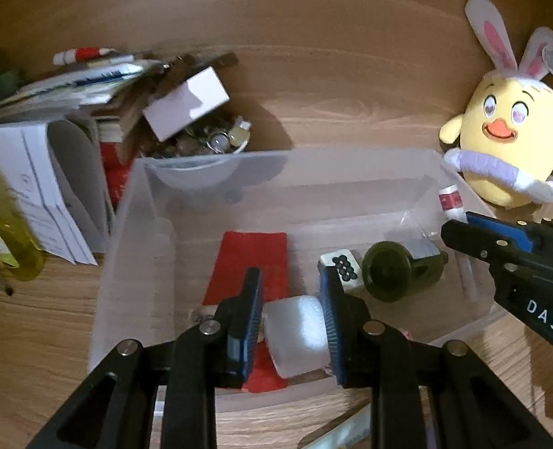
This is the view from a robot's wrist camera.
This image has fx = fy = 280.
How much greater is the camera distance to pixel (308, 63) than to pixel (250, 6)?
53 mm
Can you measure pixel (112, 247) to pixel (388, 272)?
166 mm
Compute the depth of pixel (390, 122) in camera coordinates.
326 mm
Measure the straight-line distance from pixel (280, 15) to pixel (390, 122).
199 mm
